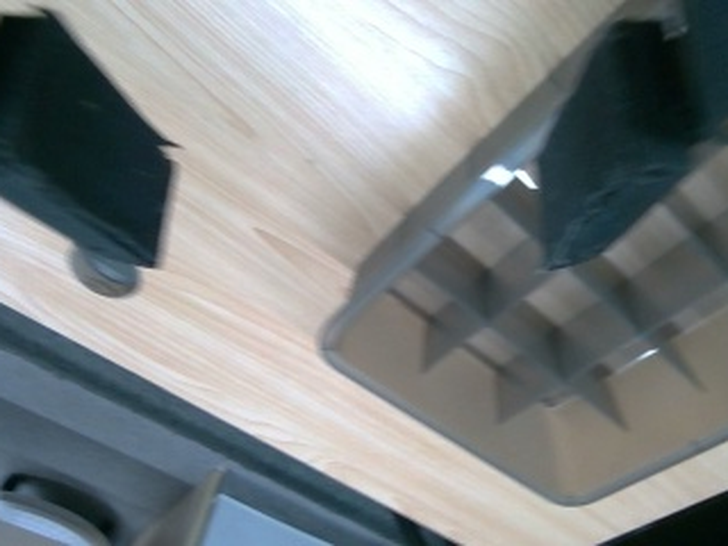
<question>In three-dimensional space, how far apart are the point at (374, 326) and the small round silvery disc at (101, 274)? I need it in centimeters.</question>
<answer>20.3</answer>
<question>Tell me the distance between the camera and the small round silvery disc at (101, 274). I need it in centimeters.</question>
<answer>36.6</answer>
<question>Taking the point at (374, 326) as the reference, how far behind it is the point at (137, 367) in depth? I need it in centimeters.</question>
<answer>10.2</answer>
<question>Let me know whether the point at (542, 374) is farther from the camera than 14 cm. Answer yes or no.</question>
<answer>yes</answer>
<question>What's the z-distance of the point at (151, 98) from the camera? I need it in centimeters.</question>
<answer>28.7</answer>
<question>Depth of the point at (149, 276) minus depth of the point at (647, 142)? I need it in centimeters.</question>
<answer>30.3</answer>
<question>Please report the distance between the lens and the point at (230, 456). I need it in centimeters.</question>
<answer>156.9</answer>
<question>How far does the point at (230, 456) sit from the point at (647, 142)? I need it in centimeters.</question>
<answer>168.0</answer>
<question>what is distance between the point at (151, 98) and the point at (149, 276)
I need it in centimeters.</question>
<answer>13.0</answer>
